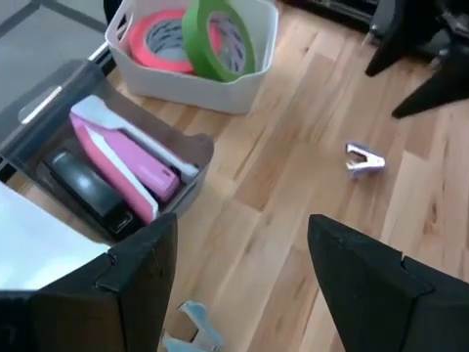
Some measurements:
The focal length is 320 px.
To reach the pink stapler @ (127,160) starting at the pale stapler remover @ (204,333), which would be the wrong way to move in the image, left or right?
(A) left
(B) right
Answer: (B) right
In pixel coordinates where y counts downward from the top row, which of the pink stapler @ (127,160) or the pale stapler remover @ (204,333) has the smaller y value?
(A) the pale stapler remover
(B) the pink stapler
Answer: (B) the pink stapler
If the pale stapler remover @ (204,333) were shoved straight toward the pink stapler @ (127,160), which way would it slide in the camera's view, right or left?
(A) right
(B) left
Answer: (B) left
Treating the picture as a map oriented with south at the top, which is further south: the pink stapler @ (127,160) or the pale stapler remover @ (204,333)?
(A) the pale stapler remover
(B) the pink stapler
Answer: (B) the pink stapler
